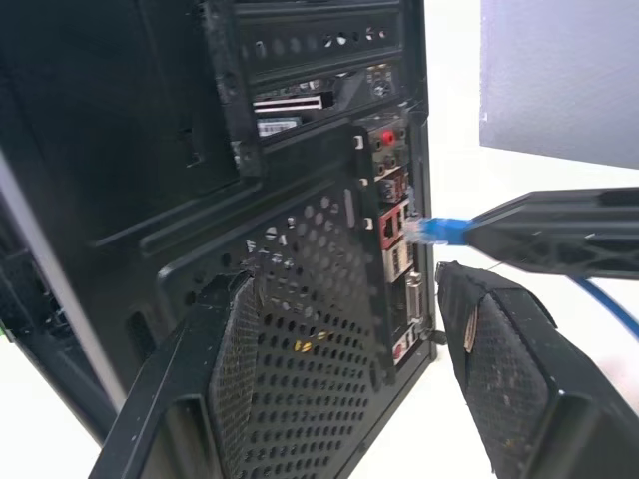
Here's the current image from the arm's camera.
The camera is separated from point <59, 85> by 8.9 cm.
In camera coordinates, point <312, 197> has a depth of 16.3 cm.
Taking depth into account, point <260, 36> and point <256, 94> are 1.9 cm apart.
Of point <323, 270> and point <260, 36>, the one in front from the camera's view is point <260, 36>.
The distance between the lens and point <332, 242> is 18.0 cm.
The camera sees point <146, 330> at a depth of 11.6 cm.
